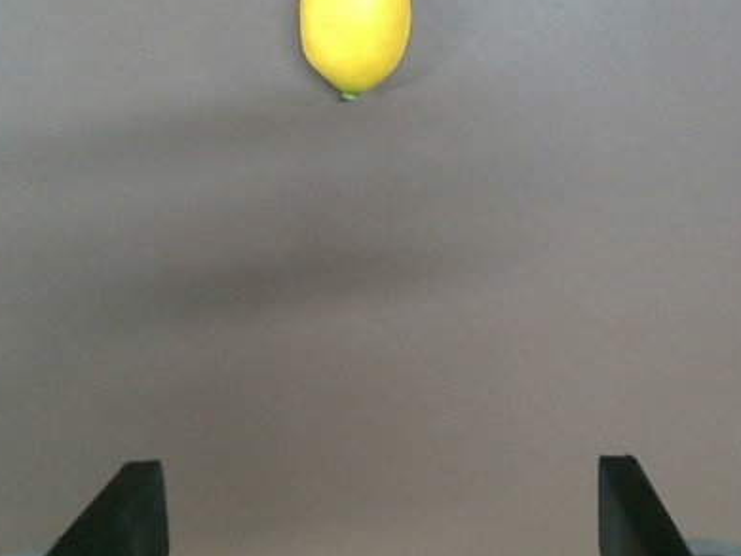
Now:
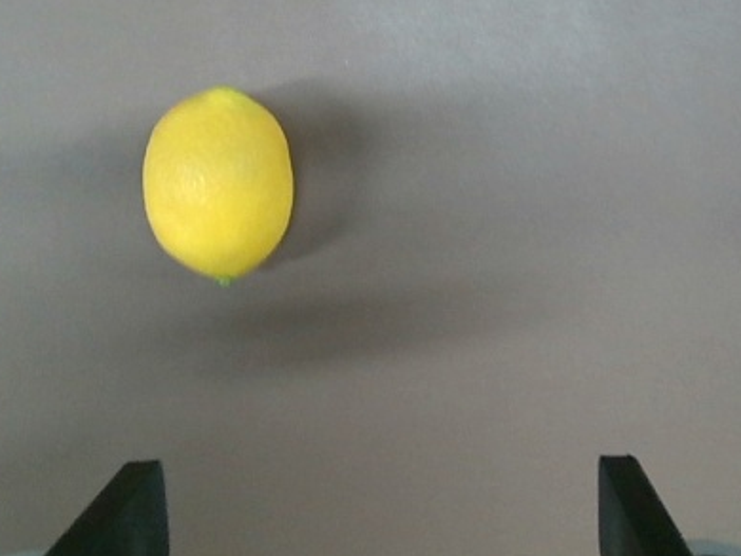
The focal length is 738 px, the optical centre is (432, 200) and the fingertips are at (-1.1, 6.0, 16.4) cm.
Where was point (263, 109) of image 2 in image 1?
out of view
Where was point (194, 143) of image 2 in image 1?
out of view
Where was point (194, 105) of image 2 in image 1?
out of view
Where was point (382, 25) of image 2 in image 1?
out of view
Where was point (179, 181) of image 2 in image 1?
[332, 4]
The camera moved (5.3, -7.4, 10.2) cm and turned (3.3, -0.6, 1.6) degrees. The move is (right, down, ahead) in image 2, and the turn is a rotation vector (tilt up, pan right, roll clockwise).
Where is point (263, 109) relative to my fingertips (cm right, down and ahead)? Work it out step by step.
In image 1: out of view, so can't triangulate
Depth by eye ≈ 33.0 cm
Right of the camera = (x - centre x) * depth / focal length = (263 - 432) * 33.0 / 738 = -7.6 cm
Down from the camera = (y - centre y) * depth / focal length = (109 - 200) * 33.0 / 738 = -4.1 cm
From the fingertips = (right, down, depth) - fingertips = (-7.6, -4.1, 33.0) - (-1.1, 6.0, 16.4) = (-6.5, -10.1, 16.6) cm
Between the fingers? no
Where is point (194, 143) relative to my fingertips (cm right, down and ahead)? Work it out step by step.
In image 1: out of view, so can't triangulate
Depth by eye ≈ 30.5 cm
Right of the camera = (x - centre x) * depth / focal length = (194 - 432) * 30.5 / 738 = -9.8 cm
Down from the camera = (y - centre y) * depth / focal length = (143 - 200) * 30.5 / 738 = -2.4 cm
From the fingertips = (right, down, depth) - fingertips = (-9.8, -2.4, 30.5) - (-1.1, 6.0, 16.4) = (-8.7, -8.4, 14.1) cm
Between the fingers? no
